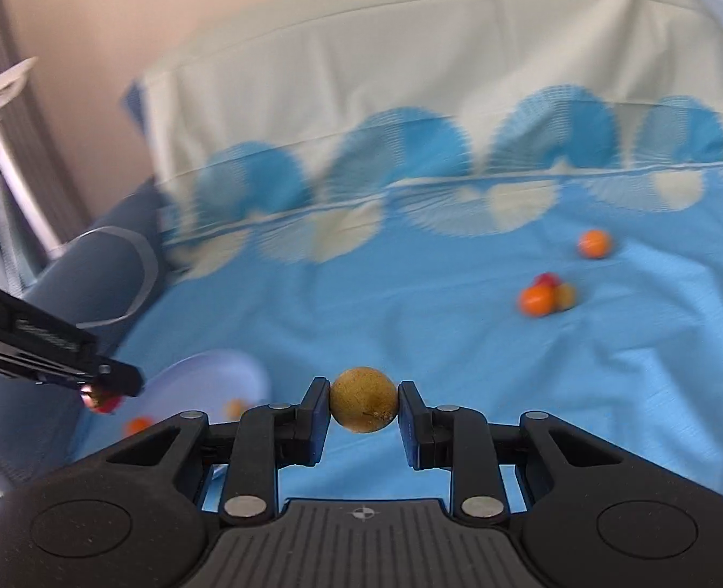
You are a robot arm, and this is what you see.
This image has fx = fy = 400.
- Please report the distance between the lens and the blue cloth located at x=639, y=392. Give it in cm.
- 29.9 cm
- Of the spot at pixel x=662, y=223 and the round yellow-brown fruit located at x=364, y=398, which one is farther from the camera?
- The spot at pixel x=662, y=223
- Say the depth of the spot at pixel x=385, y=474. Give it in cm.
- 32.0 cm
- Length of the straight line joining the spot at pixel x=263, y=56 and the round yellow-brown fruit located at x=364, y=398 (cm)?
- 70.8 cm
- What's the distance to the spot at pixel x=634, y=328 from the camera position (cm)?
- 35.8 cm
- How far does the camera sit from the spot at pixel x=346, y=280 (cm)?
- 57.9 cm
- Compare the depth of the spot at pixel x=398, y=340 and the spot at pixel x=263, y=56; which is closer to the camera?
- The spot at pixel x=398, y=340
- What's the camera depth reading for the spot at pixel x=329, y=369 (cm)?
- 45.0 cm
